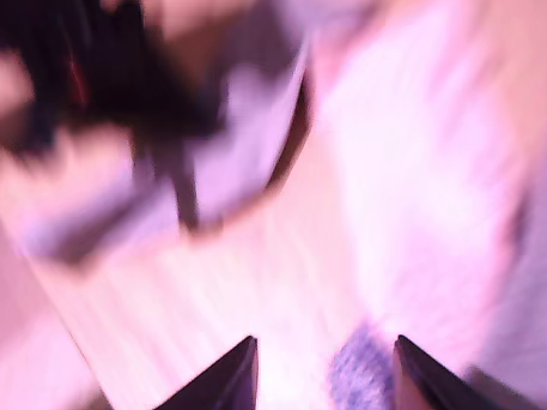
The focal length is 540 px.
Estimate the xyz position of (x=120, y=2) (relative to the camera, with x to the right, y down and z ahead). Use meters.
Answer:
(-0.073, -0.097, 0.276)

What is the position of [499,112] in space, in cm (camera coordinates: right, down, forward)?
(11.8, -4.9, 27.9)

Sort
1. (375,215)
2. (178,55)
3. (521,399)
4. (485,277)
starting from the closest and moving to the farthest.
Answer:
(521,399) → (485,277) → (375,215) → (178,55)

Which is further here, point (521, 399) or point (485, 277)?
point (485, 277)

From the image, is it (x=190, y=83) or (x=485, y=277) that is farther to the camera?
(x=190, y=83)

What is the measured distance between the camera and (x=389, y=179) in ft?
0.91

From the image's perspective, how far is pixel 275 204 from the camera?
28.8cm

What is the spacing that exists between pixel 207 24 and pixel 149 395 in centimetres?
22.3

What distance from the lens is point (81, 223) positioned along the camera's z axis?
1.021 ft

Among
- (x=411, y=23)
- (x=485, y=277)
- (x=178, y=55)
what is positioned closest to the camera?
(x=485, y=277)

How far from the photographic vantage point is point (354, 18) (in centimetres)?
32.5

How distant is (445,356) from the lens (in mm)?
235

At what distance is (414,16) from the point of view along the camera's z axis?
31.7cm

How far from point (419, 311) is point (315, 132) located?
4.47 inches

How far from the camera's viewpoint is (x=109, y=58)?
0.26 metres

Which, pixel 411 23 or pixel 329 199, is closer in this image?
pixel 329 199

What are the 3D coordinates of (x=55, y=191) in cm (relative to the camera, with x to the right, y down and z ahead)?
(-12.5, -0.7, 32.6)

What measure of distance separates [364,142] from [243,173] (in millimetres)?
68

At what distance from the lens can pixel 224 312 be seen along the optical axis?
0.27 m

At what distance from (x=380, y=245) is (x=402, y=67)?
0.11m

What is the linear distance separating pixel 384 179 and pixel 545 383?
0.12 m

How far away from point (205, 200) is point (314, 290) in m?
0.08

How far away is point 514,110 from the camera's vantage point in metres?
0.28
